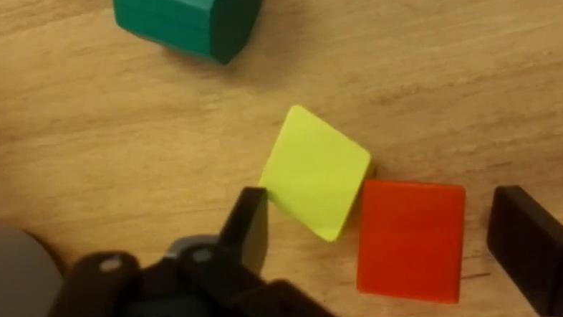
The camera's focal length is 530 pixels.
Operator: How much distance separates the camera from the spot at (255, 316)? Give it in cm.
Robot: 9.6
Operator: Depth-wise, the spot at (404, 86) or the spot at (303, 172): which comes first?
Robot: spot at (303, 172)
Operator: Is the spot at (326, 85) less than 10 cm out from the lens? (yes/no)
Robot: No
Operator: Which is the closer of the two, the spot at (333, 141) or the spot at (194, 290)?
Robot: spot at (194, 290)
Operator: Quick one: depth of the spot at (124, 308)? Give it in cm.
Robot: 10.3
